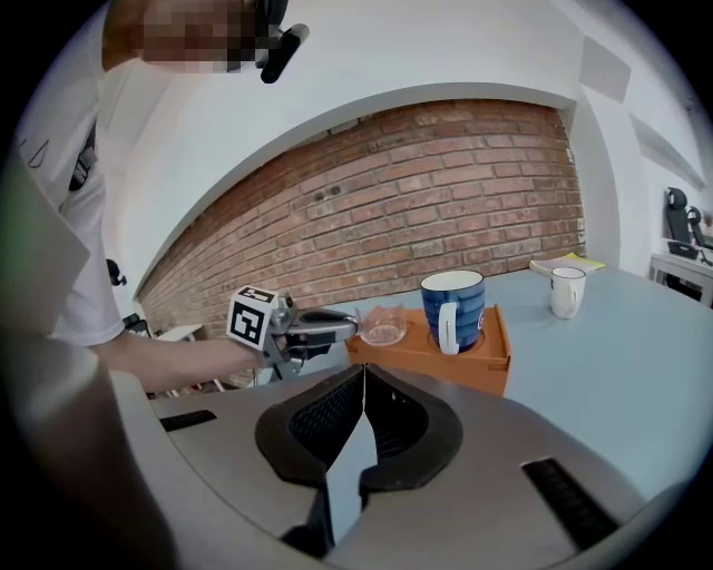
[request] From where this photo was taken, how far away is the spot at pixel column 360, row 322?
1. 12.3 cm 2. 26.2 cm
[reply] 2
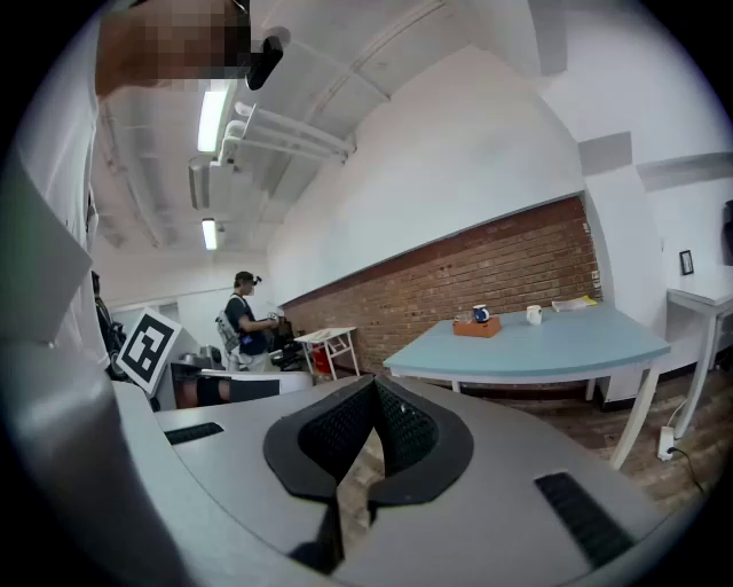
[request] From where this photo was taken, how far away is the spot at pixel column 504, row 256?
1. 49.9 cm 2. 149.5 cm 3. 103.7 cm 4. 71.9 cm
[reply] 3
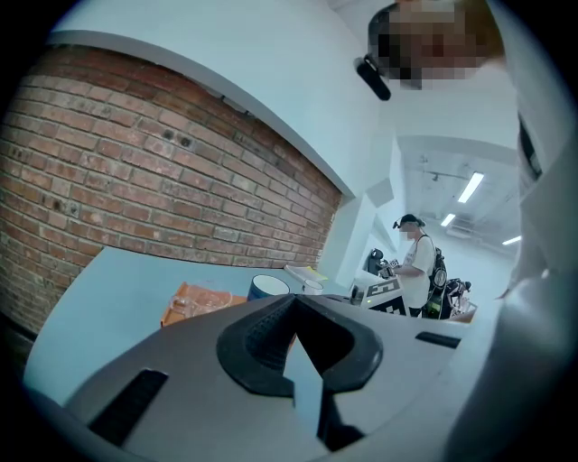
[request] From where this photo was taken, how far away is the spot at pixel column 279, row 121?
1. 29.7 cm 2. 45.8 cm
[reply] 2
